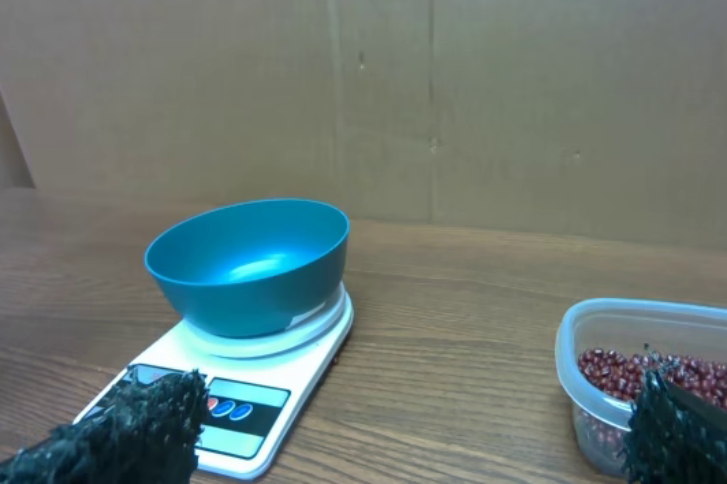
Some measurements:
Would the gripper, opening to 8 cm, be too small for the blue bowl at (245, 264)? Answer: Yes
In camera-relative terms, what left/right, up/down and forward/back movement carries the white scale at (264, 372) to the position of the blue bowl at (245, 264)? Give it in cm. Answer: 5.8 cm to the left, 7.6 cm up and 10.9 cm forward
